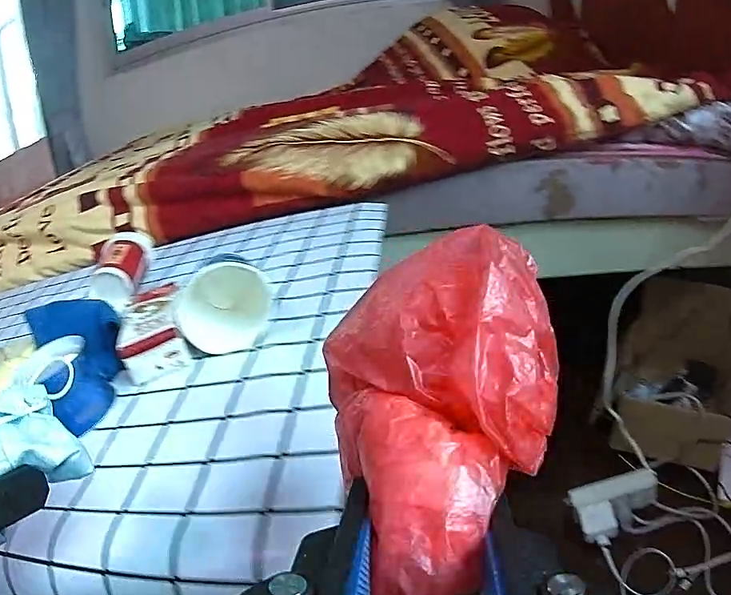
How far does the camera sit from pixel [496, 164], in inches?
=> 26 inches
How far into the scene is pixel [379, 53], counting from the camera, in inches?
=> 75 inches
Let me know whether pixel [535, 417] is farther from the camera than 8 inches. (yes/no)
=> no
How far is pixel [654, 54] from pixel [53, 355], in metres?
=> 1.28 metres
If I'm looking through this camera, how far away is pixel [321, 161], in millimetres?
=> 673 millimetres
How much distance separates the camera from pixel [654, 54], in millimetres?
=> 935 millimetres
